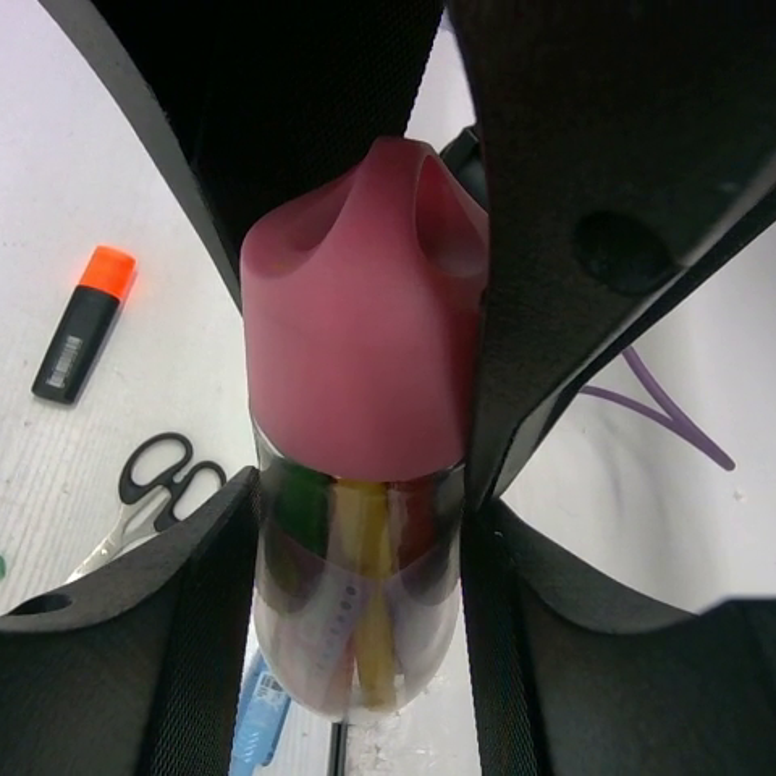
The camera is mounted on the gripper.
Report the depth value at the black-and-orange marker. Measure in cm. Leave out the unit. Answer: 39.2
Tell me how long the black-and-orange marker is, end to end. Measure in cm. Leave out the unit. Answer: 10.4
